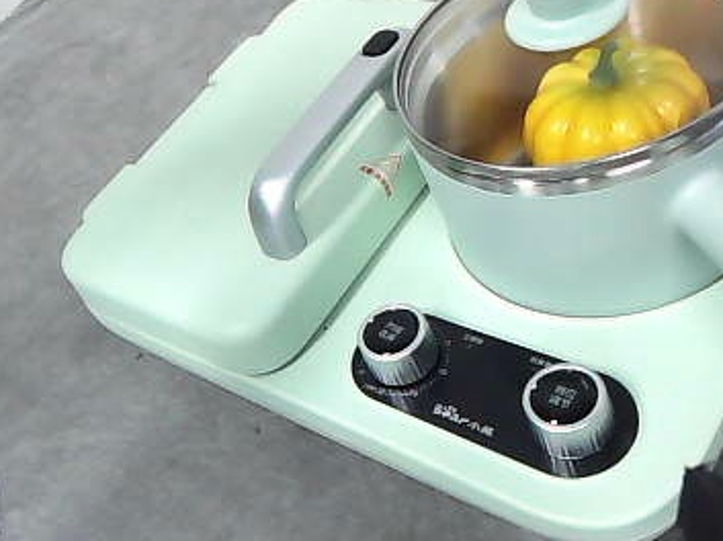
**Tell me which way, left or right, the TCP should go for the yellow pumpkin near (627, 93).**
right

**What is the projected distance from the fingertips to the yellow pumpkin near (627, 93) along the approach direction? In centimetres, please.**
31 centimetres

